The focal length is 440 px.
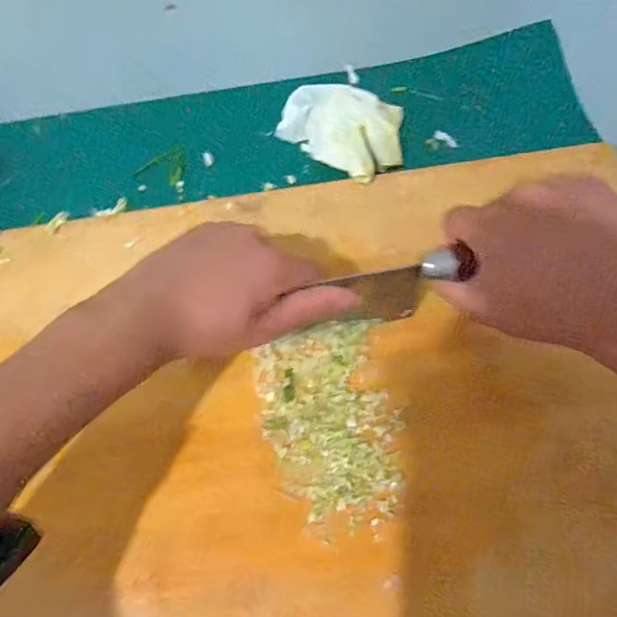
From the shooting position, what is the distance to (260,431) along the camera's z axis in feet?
1.049

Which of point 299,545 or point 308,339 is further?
point 308,339

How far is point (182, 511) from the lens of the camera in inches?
11.85

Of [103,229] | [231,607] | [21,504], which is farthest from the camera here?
[103,229]

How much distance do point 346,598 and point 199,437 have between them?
5.53 inches

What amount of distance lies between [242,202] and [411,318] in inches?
7.63

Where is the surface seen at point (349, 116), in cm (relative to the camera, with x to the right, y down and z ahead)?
(3.8, -18.0, 41.6)

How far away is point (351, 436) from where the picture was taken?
313 millimetres

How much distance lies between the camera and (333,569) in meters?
0.280

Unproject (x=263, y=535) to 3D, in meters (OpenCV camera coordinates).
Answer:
(-0.029, 0.149, 0.292)

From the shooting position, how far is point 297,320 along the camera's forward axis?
10.97 inches

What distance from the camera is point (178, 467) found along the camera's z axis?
0.313m

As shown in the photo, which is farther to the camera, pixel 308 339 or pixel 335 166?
pixel 335 166

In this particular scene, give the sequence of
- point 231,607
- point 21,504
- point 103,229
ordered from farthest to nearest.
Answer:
point 103,229 → point 21,504 → point 231,607

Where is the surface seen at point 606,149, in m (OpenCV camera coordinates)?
(0.282, -0.151, 0.422)

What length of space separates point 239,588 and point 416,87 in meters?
0.512

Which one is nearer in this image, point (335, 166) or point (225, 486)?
point (225, 486)

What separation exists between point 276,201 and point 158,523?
0.922 feet

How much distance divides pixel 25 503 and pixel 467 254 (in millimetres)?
341

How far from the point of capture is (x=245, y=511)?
0.983 ft

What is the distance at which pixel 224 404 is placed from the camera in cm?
32.8

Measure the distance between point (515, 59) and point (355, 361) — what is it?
1.313 ft

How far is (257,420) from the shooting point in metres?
0.323
